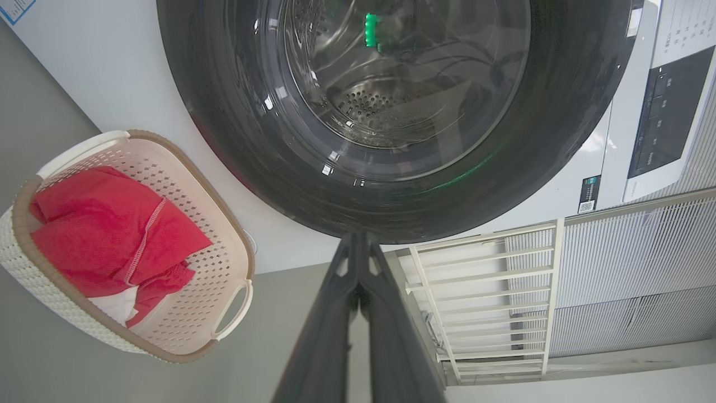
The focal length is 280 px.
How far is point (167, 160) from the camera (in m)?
0.414
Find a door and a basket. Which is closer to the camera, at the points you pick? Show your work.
Door: at (268, 167), depth: about 38.1 cm
Basket: at (176, 317), depth: about 42.6 cm
Comparison: 38.1 < 42.6
Closer: door
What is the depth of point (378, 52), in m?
0.348
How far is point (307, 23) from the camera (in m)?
0.339
